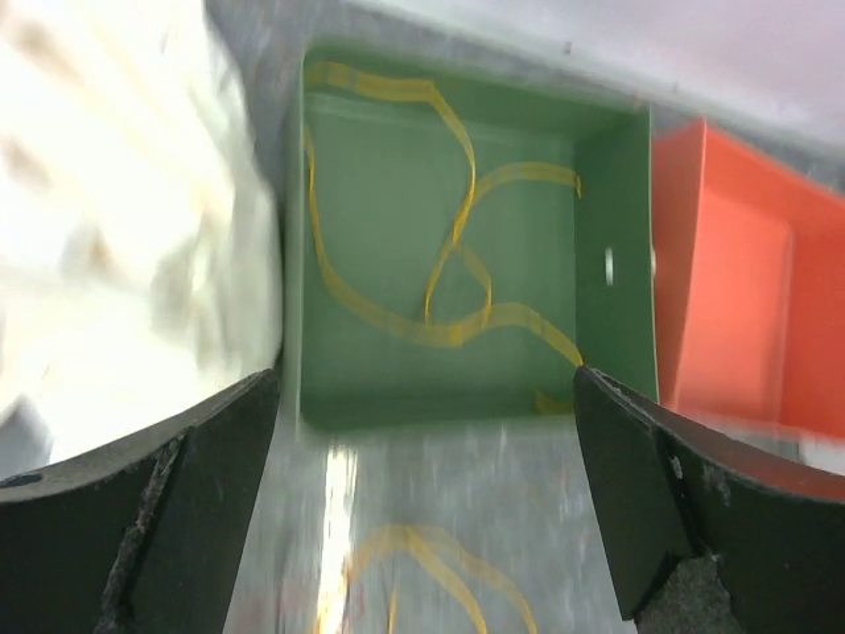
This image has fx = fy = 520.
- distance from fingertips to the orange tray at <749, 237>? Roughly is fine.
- 38 cm from the fingertips.
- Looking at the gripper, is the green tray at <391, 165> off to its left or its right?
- Left!
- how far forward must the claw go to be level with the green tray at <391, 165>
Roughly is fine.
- Around 18 cm forward.
